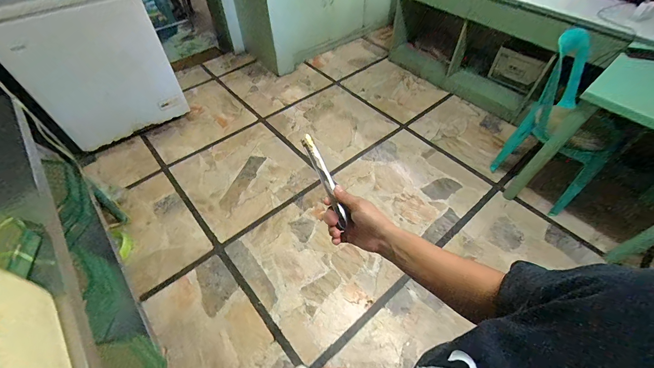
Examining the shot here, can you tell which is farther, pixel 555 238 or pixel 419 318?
pixel 555 238

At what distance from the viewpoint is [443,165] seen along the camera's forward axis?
1.742 meters

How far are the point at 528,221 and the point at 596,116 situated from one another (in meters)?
0.552

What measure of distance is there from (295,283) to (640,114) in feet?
4.999

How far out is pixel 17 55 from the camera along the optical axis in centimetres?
142.4

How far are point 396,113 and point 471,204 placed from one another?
2.934ft

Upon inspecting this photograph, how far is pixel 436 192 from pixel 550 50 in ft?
3.427

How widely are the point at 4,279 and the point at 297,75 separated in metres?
2.219

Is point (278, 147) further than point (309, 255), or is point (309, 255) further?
point (278, 147)

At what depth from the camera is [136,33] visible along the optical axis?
171.7 cm

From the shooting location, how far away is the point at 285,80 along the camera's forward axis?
234.3cm

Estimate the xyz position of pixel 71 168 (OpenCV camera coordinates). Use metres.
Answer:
(-1.026, -0.063, 1.160)

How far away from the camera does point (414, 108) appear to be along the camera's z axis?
6.799 feet

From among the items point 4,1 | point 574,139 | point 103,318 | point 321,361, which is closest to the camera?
point 103,318

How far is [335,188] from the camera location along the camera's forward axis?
0.484 m

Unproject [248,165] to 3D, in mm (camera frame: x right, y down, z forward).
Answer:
(-500, -114, 1834)

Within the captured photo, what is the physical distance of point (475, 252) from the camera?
1.417m

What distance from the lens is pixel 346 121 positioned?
6.829 feet

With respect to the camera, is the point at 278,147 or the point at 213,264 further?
the point at 278,147

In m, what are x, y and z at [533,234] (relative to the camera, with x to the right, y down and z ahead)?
(1.025, 0.250, 1.438)

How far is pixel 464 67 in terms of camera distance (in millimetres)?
2076

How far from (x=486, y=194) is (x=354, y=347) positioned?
1.067 m

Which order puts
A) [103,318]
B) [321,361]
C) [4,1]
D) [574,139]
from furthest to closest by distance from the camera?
[4,1] > [574,139] > [321,361] > [103,318]
